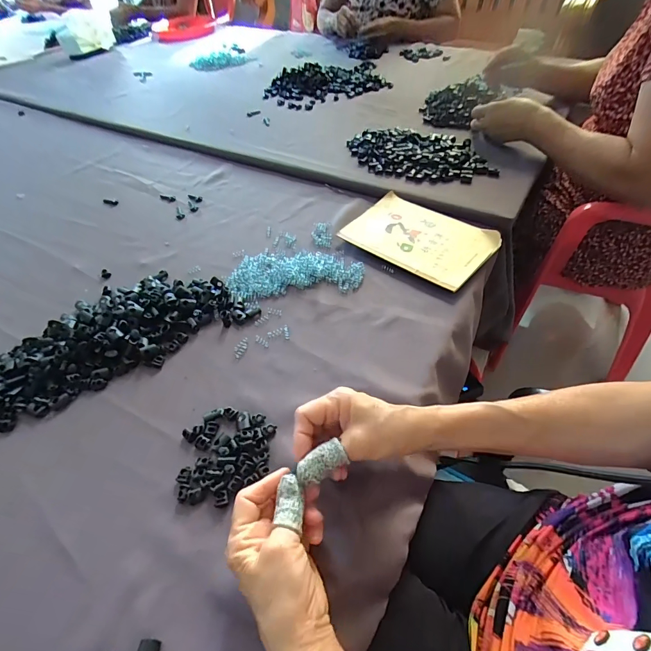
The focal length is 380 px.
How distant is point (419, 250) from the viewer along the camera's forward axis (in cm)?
56.0

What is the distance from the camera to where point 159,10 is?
1842 mm

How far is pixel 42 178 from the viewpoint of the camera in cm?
85.7

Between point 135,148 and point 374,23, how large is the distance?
3.131 feet

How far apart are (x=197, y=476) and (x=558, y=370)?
1.49 meters

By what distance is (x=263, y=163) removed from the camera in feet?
2.57

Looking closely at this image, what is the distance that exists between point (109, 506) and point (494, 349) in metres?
0.83

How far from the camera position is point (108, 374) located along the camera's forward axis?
46.1 centimetres

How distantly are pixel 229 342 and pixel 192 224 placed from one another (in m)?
0.31

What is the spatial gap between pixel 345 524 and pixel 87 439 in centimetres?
28.5

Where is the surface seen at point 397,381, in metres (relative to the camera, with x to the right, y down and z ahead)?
(0.082, 0.062, 0.419)

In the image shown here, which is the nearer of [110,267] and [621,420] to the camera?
[621,420]

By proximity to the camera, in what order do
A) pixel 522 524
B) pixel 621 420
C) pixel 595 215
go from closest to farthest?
pixel 621 420 < pixel 522 524 < pixel 595 215

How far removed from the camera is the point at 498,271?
2.122 feet

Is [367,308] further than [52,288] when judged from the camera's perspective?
No

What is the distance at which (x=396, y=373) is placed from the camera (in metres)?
0.43

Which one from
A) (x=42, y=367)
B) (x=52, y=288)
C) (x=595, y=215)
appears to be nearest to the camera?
(x=42, y=367)

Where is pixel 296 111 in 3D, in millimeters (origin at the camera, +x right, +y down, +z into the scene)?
(-73, -547, 964)

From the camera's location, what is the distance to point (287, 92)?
1033 mm

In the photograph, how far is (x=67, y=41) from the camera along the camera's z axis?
1.46 meters

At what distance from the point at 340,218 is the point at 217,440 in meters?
0.43

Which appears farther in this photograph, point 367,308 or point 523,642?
point 367,308

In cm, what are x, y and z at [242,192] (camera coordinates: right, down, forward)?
(-16.5, -26.5, 75.9)
